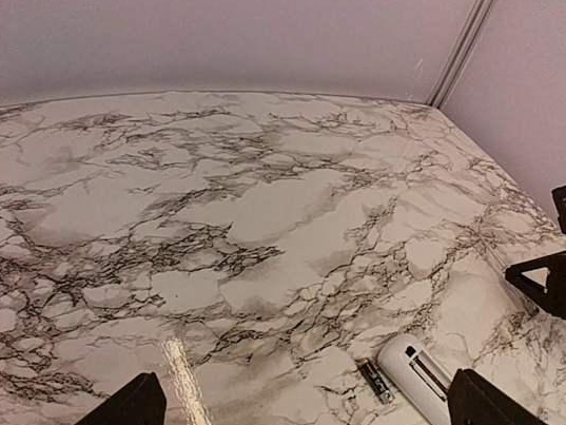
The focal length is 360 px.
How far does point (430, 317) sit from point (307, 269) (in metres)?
0.132

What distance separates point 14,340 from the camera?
0.667ft

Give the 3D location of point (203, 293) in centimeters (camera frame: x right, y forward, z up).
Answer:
(-6.5, 28.3, -6.6)

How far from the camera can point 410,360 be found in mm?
258

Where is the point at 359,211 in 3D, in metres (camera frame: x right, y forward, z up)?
(0.090, 0.412, 0.001)

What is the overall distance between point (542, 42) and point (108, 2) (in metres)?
0.791

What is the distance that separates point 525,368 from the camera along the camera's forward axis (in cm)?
29.3

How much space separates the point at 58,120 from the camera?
394mm

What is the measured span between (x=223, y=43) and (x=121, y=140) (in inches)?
9.47

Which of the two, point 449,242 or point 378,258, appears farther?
point 449,242

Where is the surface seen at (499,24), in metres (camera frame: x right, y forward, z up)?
(0.480, 0.621, 0.425)

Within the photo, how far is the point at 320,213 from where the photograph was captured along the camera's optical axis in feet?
1.280

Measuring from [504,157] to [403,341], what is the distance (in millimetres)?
604

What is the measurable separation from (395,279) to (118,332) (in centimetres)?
26.2

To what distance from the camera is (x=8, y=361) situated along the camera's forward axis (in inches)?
7.53

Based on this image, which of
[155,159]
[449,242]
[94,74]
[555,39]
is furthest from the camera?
[555,39]

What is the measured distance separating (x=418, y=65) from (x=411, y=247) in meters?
0.521

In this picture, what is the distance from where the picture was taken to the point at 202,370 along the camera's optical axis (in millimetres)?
236

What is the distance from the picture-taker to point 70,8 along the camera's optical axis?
0.374 metres

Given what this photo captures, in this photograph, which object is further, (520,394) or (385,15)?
(385,15)

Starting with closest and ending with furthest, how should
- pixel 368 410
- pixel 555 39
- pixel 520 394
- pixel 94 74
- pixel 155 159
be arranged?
pixel 368 410, pixel 520 394, pixel 155 159, pixel 94 74, pixel 555 39

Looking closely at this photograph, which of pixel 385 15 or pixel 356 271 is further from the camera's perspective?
pixel 385 15

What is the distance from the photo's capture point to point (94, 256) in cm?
27.8
